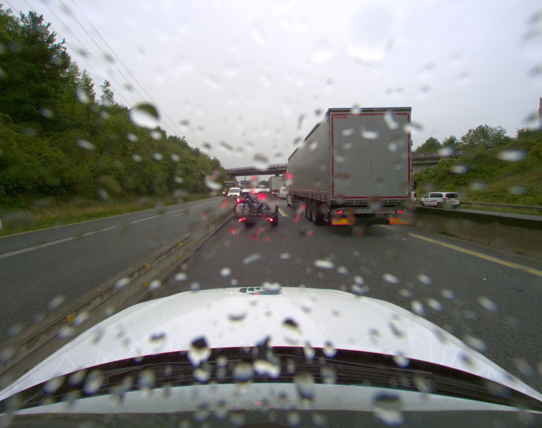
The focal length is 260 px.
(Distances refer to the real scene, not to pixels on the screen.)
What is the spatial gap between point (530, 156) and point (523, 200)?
1908 cm

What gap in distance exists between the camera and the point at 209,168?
2648 inches

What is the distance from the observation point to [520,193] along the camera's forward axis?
101 ft

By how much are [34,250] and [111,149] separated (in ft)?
78.8

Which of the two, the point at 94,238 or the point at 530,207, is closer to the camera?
the point at 94,238

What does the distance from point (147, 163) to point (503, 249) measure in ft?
93.9

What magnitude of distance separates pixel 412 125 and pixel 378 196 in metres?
2.41

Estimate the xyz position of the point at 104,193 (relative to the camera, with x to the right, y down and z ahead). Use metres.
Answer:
(-13.97, -1.71, 20.90)

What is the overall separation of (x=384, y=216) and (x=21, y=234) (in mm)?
15056

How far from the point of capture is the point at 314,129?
7889 mm

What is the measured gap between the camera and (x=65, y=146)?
1805 cm

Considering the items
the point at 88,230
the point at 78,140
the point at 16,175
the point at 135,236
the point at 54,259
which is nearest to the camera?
the point at 54,259

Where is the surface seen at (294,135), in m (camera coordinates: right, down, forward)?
(0.69, -2.39, 7.83)

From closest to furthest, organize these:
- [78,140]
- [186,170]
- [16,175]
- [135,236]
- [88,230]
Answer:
1. [135,236]
2. [88,230]
3. [16,175]
4. [78,140]
5. [186,170]

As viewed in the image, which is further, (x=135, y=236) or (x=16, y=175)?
(x=16, y=175)

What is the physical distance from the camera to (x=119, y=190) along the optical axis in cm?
2180

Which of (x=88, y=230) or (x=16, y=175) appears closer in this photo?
(x=88, y=230)

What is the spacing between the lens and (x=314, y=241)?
26.2 feet

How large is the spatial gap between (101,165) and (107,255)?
1771 cm

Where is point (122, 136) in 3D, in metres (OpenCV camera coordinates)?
(-18.09, -9.21, 29.76)

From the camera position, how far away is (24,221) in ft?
34.4

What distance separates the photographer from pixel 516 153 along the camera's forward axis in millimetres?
40286

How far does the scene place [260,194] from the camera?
9.68 metres
